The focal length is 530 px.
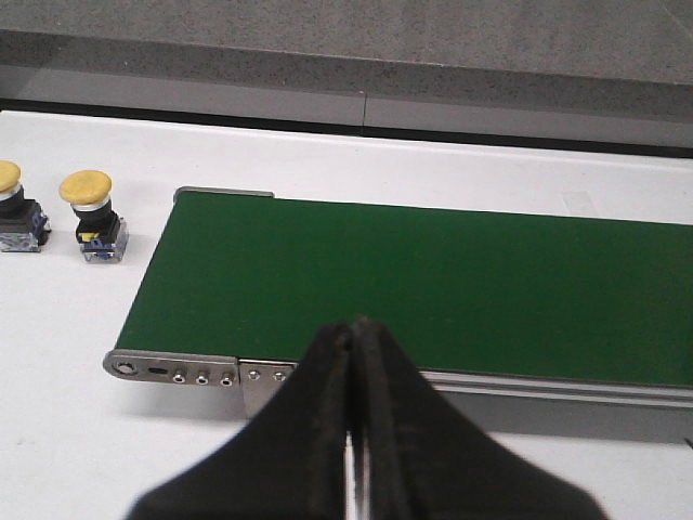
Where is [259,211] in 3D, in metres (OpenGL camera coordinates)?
(-0.069, 0.019, -0.415)

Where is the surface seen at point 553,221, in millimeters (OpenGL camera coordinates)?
(164, 11, -424)

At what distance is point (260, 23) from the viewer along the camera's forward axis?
591 millimetres

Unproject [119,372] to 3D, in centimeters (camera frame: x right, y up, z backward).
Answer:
(-13.9, -8.3, -32.5)

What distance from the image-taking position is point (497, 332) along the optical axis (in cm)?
34.6

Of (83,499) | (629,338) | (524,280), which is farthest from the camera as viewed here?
(524,280)

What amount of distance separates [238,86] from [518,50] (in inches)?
12.01

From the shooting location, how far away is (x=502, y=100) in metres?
0.574

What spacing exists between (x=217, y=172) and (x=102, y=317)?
0.642 feet

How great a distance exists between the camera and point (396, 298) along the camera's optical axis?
362mm

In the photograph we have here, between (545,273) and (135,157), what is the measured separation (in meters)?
0.423

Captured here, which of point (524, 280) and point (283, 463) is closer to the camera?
point (283, 463)

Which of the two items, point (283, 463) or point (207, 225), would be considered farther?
point (207, 225)

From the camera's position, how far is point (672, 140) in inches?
23.62

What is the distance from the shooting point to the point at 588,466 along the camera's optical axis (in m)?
0.359

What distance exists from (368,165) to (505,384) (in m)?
0.311

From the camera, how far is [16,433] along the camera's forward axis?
35.1 cm

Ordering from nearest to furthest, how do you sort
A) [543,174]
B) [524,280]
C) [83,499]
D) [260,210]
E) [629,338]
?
[83,499]
[629,338]
[524,280]
[260,210]
[543,174]

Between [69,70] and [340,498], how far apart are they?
2.058ft

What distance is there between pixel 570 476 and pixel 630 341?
0.097 meters

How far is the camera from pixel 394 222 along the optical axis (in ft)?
1.360

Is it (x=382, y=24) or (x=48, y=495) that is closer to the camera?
(x=48, y=495)

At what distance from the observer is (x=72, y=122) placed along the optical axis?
60.4 cm
